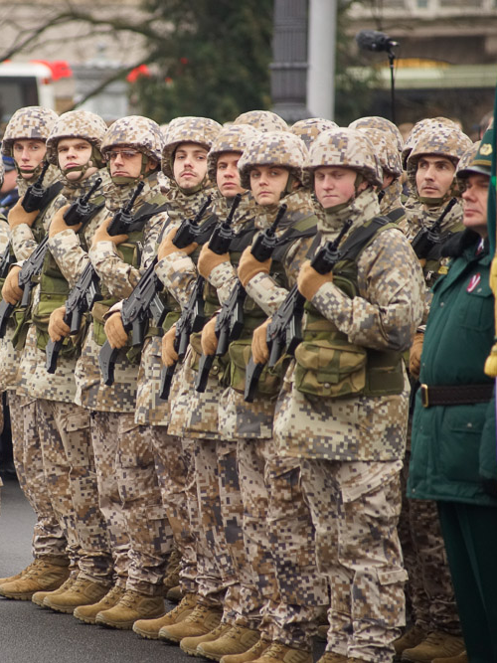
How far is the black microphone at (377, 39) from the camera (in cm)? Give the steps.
Opposite edges: (355, 38), (398, 44)
Physical size parallel to the image plane ≈ 29.6 cm
Size in pixels = √((398 - 355)² + (44 - 38)²) = 43 px
Focal length ≈ 2820 px
Depth = focal length · physical size / size in pixels = 2820 · 29.6 / 43 = 1941.2 cm
